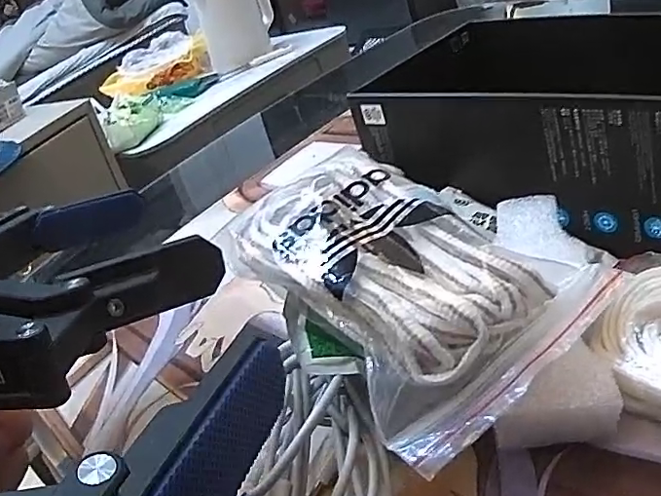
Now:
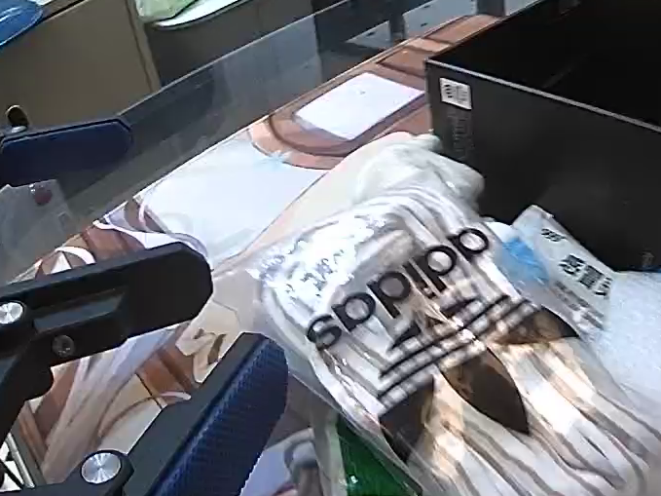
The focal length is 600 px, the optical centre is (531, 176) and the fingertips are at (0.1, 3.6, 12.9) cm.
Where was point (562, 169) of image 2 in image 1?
[462, 153]
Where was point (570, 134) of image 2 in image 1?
[461, 123]
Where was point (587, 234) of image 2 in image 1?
[490, 198]
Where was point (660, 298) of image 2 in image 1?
[535, 211]
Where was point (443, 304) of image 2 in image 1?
[360, 212]
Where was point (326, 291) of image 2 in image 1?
[283, 222]
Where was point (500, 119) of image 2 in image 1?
[409, 125]
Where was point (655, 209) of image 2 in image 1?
[531, 161]
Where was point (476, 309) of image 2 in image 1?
[382, 211]
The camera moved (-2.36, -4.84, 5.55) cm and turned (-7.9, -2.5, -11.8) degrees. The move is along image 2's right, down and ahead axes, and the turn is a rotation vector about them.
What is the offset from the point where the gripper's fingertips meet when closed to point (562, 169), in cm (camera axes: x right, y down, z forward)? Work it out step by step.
Same point in image 1: (462, 153)
Lens distortion: small
Corrected for the turn = (462, 153) rotated by (7.9, 2.5, 11.8) degrees = (502, 59)
Disparity in y = 59 - 169 = -110 px
Pixels from centre = 59 - 176 = -117 px
Depth = (focal length * move down - pixels from centre * move ahead) / disparity = (600 * (-4.84) - (-117) * 5.55) / (-110) = (-2904 - (-649.35)) / (-110) = -2254.65 / (-110) = 20.5 cm
Right of the camera = (x - centre x) * depth / focal length = (562 - 531) * 20.5 / 600 = 1.1 cm
Down from the camera = (y - centre y) * depth / focal length = (169 - 176) * 20.5 / 600 = -0.2 cm
Offset = (right, down, depth) - fingertips = (1.1, -0.2, 20.5) - (0.1, 3.6, 12.9) = (1.0, -3.8, 7.6) cm
Between the fingers? no
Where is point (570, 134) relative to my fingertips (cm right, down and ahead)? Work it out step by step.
Same point in image 1: (461, 123)
Lens distortion: small
Corrected for the turn = (461, 123) rotated by (7.9, 2.5, 11.8) degrees = (507, 28)
Disparity in y = 28 - 134 = -106 px
Pixels from centre = 28 - 176 = -148 px
Depth = (focal length * move down - pixels from centre * move ahead) / disparity = (600 * (-4.84) - (-148) * 5.55) / (-106) = (-2904 - (-821.4)) / (-106) = -2082.6 / (-106) = 19.6 cm
Right of the camera = (x - centre x) * depth / focal length = (570 - 531) * 19.6 / 600 = 1.3 cm
Down from the camera = (y - centre y) * depth / focal length = (134 - 176) * 19.6 / 600 = -1.4 cm
Offset = (right, down, depth) - fingertips = (1.3, -1.4, 19.6) - (0.1, 3.6, 12.9) = (1.2, -5.0, 6.7) cm
Between the fingers? no
